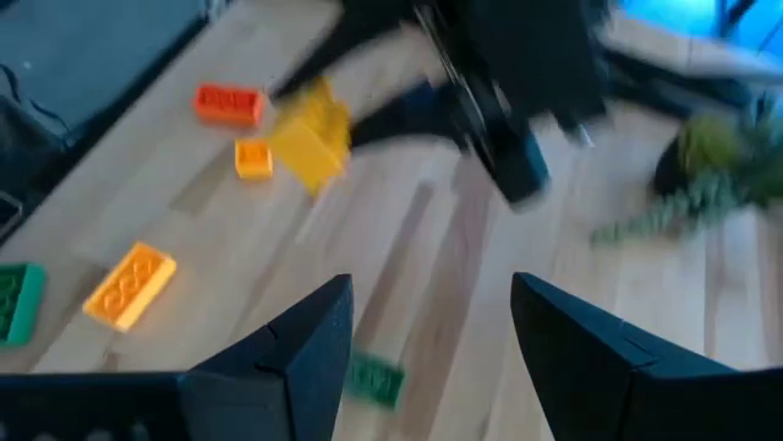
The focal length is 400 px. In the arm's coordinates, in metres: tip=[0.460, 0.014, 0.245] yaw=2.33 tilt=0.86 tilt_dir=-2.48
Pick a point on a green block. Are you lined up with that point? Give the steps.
Green block: at (22, 277)
Going straight down, the gripper lands at: (377, 386)
Offset right in the image ≈ -0.288 m
Offset up in the image ≈ 0.074 m
Image right, in the arm's axes = (cos(yaw), sin(yaw)) = (cos(2.33), sin(2.33)) = (-0.688, 0.725)
Image up, in the arm's axes = (-sin(yaw), cos(yaw)) = (-0.725, -0.688)
Move = offset right × image right + offset up × image up = -0.288 × (-0.688, 0.725) + 0.074 × (-0.725, -0.688) = (0.144, -0.260) m
Target = tip + move = (0.460, 0.014) + (0.144, -0.260) = (0.604, -0.246) m
Length of the move = √(0.144² + (-0.260)²) = 0.297 m
Lined up (within 0.02 m)? 0.297 ≥ 0.02, so no
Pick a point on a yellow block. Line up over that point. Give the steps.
Yellow block: at (308, 141)
Going straight down, the gripper lands at: (377, 386)
Offset right in the image ≈ -0.048 m
Offset up in the image ≈ 0.088 m
Image right, in the arm's axes = (cos(yaw), sin(yaw)) = (cos(2.33), sin(2.33)) = (-0.688, 0.725)
Image up, in the arm's axes = (-sin(yaw), cos(yaw)) = (-0.725, -0.688)
Move = offset right × image right + offset up × image up = -0.048 × (-0.688, 0.725) + 0.088 × (-0.725, -0.688) = (-0.031, -0.095) m
Target = tip + move = (0.460, 0.014) + (-0.031, -0.095) = (0.429, -0.081) m
Length of the move = √((-0.031)² + (-0.095)²) = 0.100 m
Already lined up (within 0.02 m)? 0.100 ≥ 0.02, so no
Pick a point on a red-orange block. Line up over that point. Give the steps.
Red-orange block: at (226, 104)
Going straight down, the gripper lands at: (377, 386)
Offset right in the image ≈ -0.168 m
Offset up in the image ≈ 0.269 m
Image right, in the arm's axes = (cos(yaw), sin(yaw)) = (cos(2.33), sin(2.33)) = (-0.688, 0.725)
Image up, in the arm's axes = (-sin(yaw), cos(yaw)) = (-0.725, -0.688)
Move = offset right × image right + offset up × image up = -0.168 × (-0.688, 0.725) + 0.269 × (-0.725, -0.688) = (-0.079, -0.307) m
Target = tip + move = (0.460, 0.014) + (-0.079, -0.307) = (0.381, -0.293) m
Length of the move = √((-0.079)² + (-0.307)²) = 0.317 m
Already lined up (within 0.02 m)? 0.317 ≥ 0.02, so no
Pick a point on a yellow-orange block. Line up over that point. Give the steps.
Yellow-orange block: at (129, 288)
Going straight down, the gripper lands at: (377, 386)
Offset right in the image ≈ -0.206 m
Offset up in the image ≈ 0.069 m
Image right, in the arm's axes = (cos(yaw), sin(yaw)) = (cos(2.33), sin(2.33)) = (-0.688, 0.725)
Image up, in the arm's axes = (-sin(yaw), cos(yaw)) = (-0.725, -0.688)
Move = offset right × image right + offset up × image up = -0.206 × (-0.688, 0.725) + 0.069 × (-0.725, -0.688) = (0.092, -0.197) m
Target = tip + move = (0.460, 0.014) + (0.092, -0.197) = (0.552, -0.183) m
Length of the move = √(0.092² + (-0.197)²) = 0.217 m
Already lined up (within 0.02 m)? 0.217 ≥ 0.02, so no
